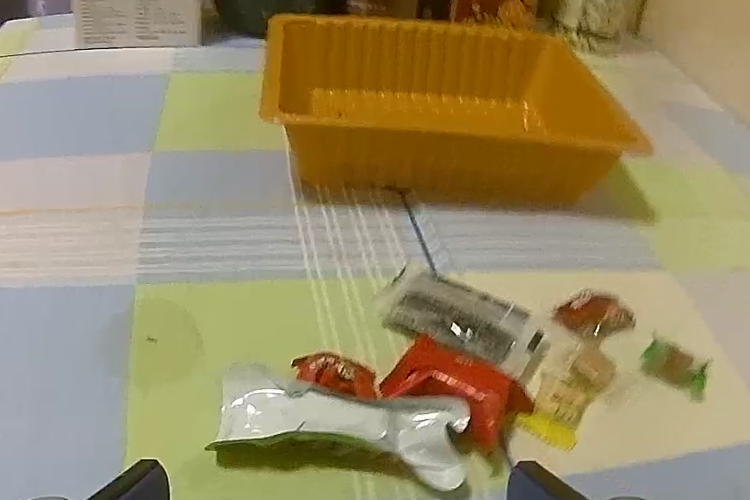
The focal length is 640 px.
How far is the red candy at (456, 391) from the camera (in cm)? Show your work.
Actual size ~ 5.8 cm
Endpoints: (399, 360), (505, 417)
Apparent size = sqrt((505 - 399)**2 + (417 - 360)**2) = 120 px
Depth = focal length * actual size / apparent size = 640 * 5.8 / 120 = 30.9 cm
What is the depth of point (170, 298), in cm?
34.8
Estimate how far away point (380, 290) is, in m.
0.373
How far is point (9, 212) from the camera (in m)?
0.388
